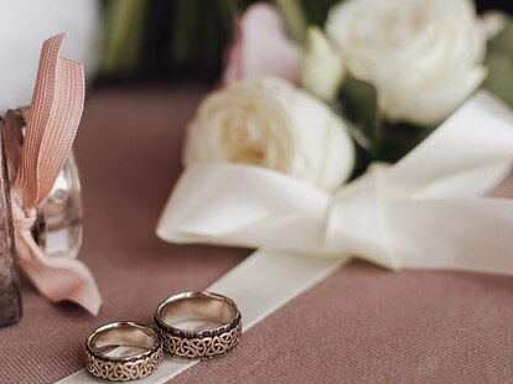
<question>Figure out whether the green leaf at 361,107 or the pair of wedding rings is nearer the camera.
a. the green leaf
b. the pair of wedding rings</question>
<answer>b</answer>
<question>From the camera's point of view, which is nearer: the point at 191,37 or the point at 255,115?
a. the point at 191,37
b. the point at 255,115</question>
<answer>b</answer>
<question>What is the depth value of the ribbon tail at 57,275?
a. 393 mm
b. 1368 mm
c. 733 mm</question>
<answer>a</answer>
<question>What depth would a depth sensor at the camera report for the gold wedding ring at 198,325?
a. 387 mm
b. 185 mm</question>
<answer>a</answer>
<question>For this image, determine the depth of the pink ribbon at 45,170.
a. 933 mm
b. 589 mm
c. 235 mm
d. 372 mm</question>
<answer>d</answer>
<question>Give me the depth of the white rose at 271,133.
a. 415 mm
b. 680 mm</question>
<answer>a</answer>
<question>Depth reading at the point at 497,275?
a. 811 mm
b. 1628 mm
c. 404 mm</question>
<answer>c</answer>
